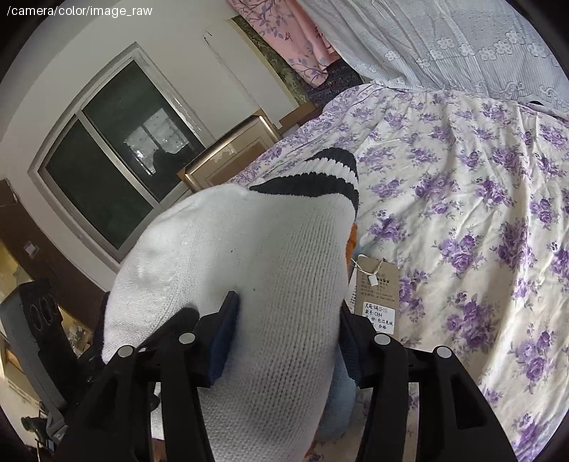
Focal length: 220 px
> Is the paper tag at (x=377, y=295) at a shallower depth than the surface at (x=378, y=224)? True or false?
true
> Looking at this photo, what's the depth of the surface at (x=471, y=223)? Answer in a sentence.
The camera's distance to the surface at (x=471, y=223) comes out to 7.0 in.
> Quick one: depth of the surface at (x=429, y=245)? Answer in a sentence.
The surface at (x=429, y=245) sits 7.8 in from the camera.
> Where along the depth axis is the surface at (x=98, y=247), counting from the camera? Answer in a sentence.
The estimated depth of the surface at (x=98, y=247) from the camera is 41.5 in.
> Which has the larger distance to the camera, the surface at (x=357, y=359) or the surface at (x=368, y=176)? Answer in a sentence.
Depth comparison of the surface at (x=357, y=359) and the surface at (x=368, y=176): the farther is the surface at (x=368, y=176).
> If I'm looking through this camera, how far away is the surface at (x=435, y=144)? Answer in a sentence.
In camera coordinates, the surface at (x=435, y=144) has a depth of 12.4 in.
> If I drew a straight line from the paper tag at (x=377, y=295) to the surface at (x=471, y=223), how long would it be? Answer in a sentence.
A string stretched from the paper tag at (x=377, y=295) to the surface at (x=471, y=223) would measure 5.5 in.
